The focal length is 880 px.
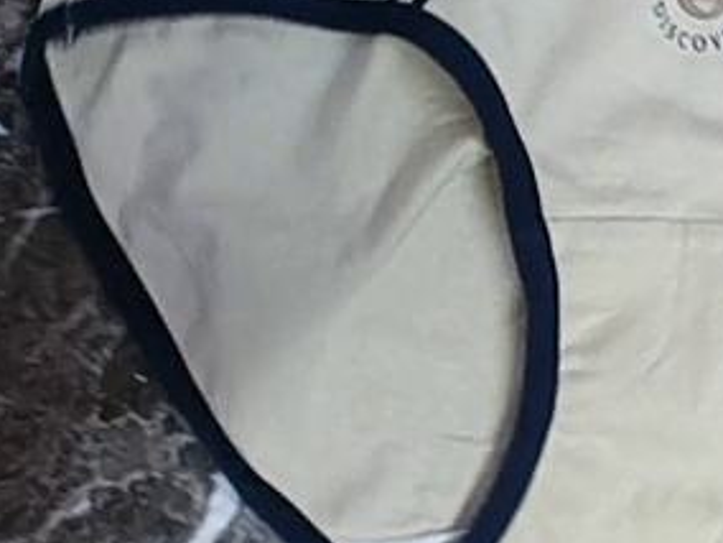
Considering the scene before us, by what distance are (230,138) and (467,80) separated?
0.181 ft

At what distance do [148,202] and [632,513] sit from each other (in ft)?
0.449

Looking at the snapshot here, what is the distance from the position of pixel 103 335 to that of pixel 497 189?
0.094 meters

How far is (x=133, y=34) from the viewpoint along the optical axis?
0.183 m

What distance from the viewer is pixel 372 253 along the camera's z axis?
7.61 inches

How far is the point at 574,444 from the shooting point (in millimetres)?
203

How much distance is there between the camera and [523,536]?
20.2 centimetres

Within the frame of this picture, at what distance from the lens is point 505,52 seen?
19.6cm

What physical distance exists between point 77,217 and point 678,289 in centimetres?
14.2

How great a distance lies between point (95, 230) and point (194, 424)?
0.047 m

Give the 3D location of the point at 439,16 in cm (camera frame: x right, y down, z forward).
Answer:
(1.7, -5.8, 19.3)

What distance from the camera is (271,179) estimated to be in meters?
0.189

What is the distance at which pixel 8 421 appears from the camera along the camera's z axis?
0.182 m

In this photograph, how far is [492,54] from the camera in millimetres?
195

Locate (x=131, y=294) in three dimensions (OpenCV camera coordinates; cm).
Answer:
(-5.0, 0.5, 18.6)

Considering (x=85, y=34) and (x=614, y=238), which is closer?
(x=85, y=34)

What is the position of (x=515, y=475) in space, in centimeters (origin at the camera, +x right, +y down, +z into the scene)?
(3.5, 4.8, 20.1)

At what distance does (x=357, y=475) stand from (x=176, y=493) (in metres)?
0.041

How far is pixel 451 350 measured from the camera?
197 mm
